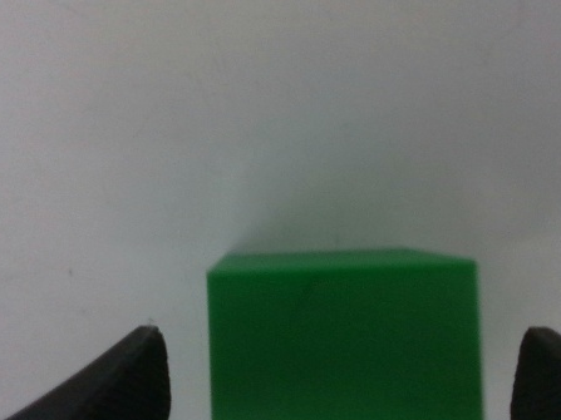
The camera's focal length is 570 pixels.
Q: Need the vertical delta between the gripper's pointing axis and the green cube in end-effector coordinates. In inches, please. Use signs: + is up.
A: +0.6
